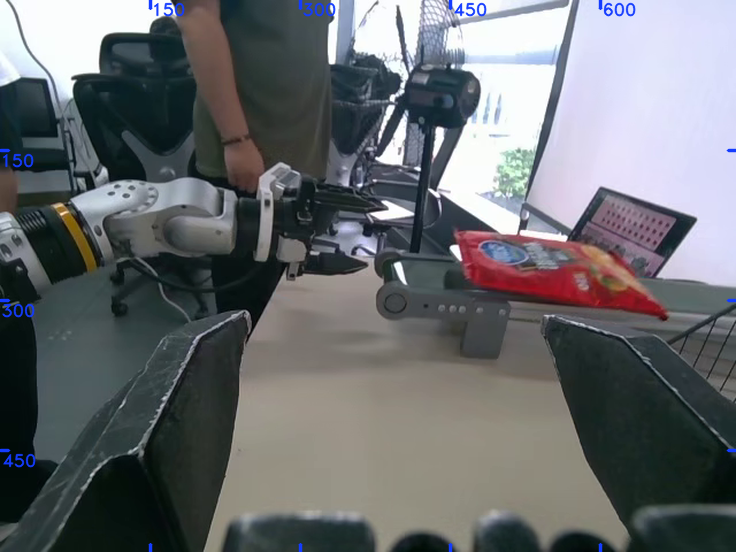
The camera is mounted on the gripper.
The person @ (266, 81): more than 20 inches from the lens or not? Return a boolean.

true

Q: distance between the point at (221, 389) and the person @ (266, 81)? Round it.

The person @ (266, 81) lies at a distance from the point at (221, 389) of about 38 inches.

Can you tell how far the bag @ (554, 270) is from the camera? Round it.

The distance between the camera and the bag @ (554, 270) comes out to 17 inches.

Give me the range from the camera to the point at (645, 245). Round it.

In this image, the depth of the point at (645, 245) is roughly 34 inches.

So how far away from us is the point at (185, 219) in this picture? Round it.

Measured from the camera, the point at (185, 219) is 15 inches away.

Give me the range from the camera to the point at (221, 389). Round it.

From the lens, the point at (221, 389) is about 3 inches away.

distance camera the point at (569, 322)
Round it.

The point at (569, 322) is at a depth of 4 inches.

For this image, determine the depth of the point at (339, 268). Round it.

The distance between the lens and the point at (339, 268) is 18 inches.

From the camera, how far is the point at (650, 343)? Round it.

Measured from the camera, the point at (650, 343) is 3 inches away.

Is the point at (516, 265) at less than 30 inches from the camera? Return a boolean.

true

